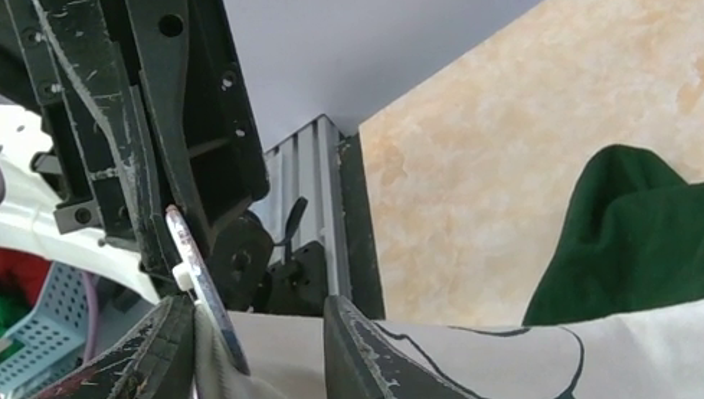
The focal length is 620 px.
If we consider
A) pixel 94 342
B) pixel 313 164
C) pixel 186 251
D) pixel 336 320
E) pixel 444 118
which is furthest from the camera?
pixel 94 342

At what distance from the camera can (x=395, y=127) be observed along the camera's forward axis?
2.105 ft

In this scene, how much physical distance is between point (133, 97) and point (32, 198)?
11.26 inches

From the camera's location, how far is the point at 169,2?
0.19 m

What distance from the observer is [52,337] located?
724 mm

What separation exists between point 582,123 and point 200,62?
35.4 cm

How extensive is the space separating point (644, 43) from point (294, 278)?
33.4 centimetres

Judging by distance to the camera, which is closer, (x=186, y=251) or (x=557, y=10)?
(x=186, y=251)

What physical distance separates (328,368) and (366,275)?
0.42m

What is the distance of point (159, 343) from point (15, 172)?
12.68 inches

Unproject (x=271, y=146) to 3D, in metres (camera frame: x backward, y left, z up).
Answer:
(-0.774, 0.103, 0.066)

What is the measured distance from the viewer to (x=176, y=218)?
0.15 m

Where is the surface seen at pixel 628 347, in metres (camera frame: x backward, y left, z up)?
(-0.318, -0.133, -0.072)

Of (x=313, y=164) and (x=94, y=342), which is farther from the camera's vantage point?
(x=94, y=342)

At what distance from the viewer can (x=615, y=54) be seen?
51.3 cm

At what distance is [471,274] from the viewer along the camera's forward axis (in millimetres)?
462

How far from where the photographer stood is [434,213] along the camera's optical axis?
1.726ft

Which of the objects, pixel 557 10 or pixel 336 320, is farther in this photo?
pixel 557 10

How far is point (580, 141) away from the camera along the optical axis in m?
0.48

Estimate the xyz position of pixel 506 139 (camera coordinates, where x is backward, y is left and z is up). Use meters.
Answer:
(-0.529, -0.123, 0.049)

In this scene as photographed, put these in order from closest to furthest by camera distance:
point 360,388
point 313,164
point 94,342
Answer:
point 360,388
point 313,164
point 94,342

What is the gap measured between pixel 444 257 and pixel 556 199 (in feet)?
0.30

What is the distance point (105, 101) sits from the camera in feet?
0.55
